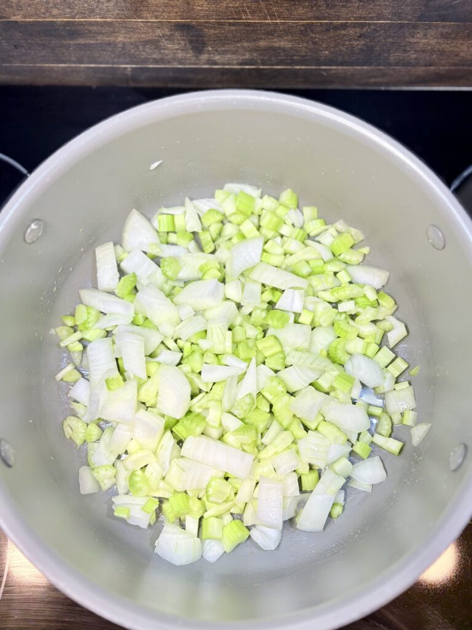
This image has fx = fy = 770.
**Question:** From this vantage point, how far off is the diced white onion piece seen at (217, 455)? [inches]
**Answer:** 17.0 in

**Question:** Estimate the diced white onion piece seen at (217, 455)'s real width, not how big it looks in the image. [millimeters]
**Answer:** 15 mm

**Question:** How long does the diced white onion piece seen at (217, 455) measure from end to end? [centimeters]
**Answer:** 4.0 cm

